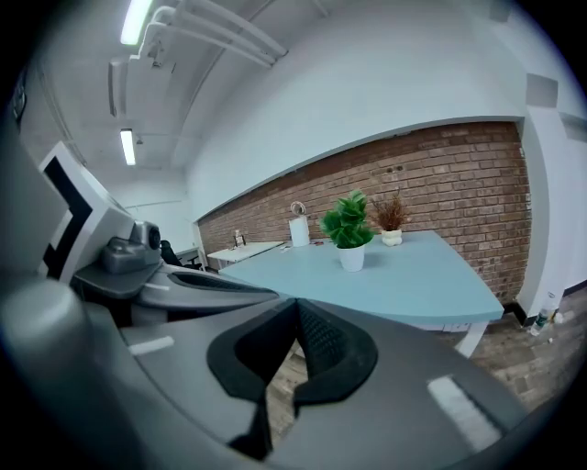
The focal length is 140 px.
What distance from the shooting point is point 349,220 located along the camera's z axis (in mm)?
420

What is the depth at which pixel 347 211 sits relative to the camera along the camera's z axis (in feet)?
1.377

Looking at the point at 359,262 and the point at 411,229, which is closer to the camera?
the point at 359,262

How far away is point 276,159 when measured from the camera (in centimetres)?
116.6

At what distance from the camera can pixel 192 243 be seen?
10.527 feet

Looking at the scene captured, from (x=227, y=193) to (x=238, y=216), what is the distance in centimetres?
37.0

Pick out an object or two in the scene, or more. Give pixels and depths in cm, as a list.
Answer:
- small white pot (352,260): 46.1 cm

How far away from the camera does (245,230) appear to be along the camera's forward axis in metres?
1.923

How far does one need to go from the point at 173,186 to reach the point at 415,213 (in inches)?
182.46

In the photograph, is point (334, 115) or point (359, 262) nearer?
point (359, 262)

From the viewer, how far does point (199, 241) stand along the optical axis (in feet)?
10.993

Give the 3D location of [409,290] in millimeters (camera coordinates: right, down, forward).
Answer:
(296, 149, 282)

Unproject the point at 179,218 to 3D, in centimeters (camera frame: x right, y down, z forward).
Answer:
(-300.1, -35.8, 297.1)

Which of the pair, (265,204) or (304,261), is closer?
(304,261)

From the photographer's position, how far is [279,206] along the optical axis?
4.706 feet

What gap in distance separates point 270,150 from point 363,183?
890mm

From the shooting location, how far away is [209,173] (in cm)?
205.7

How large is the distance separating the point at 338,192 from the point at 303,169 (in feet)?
1.301
